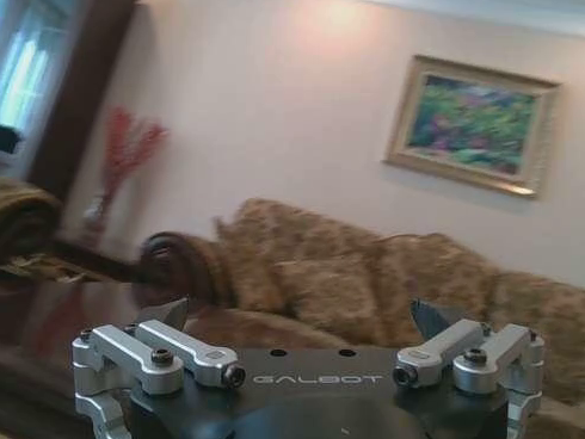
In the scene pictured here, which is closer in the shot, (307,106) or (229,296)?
(229,296)

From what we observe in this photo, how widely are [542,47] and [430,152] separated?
0.85 metres

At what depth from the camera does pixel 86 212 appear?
8.454ft

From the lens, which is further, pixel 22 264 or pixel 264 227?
pixel 264 227

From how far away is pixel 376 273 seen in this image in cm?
222.6

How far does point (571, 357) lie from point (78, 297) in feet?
6.45

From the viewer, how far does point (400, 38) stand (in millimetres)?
2667

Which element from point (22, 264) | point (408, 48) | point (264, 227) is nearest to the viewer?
point (22, 264)

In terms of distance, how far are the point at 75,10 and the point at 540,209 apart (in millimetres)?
2745

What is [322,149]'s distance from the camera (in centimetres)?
263.8

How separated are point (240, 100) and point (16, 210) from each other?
1672mm

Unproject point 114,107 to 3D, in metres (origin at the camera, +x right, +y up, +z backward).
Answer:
(-1.125, 0.704, -2.877)

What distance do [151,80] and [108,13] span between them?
0.45 m

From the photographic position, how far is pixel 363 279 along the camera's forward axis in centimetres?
213.5

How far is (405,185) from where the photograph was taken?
2.54 m

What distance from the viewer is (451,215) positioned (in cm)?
249.0

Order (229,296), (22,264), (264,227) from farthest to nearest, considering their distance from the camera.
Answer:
(264,227), (229,296), (22,264)

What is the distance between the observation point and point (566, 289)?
6.861 feet

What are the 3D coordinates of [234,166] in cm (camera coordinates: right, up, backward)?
(-33.8, 31.0, -269.9)

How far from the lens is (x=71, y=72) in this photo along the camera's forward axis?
255.3cm

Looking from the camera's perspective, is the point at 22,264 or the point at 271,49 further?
the point at 271,49

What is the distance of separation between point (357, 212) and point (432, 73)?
2.923 feet

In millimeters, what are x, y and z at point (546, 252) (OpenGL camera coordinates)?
(1280, -164, -2394)
